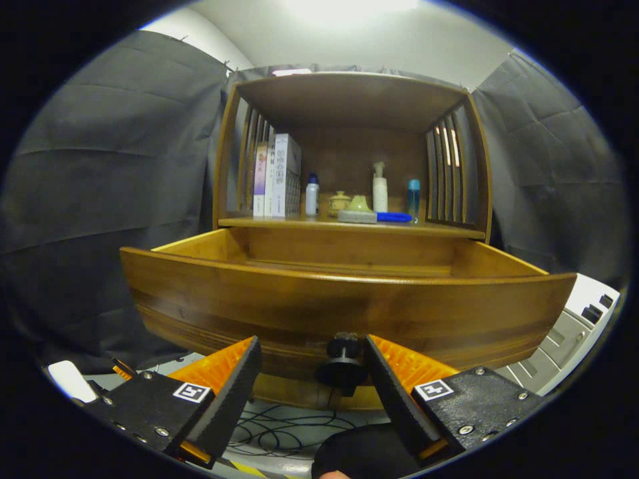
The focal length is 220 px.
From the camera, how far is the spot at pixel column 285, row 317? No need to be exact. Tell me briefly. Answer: The depth is 15 cm.
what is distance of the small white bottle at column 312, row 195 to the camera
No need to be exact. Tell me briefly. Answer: Roughly 58 cm from the viewpoint.
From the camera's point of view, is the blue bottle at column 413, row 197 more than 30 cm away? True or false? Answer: true
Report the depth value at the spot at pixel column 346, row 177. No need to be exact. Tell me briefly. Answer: That's 69 cm.
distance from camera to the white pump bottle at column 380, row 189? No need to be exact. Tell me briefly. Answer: Its depth is about 60 cm.
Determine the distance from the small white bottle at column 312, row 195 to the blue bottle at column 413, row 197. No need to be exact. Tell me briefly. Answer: Somewhere around 30 cm.
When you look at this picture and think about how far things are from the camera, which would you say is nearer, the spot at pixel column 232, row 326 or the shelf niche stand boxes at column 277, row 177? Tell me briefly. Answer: The spot at pixel column 232, row 326 is nearer the lens.
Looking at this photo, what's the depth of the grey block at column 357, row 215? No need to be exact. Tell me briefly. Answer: The grey block at column 357, row 215 sits about 38 cm away.
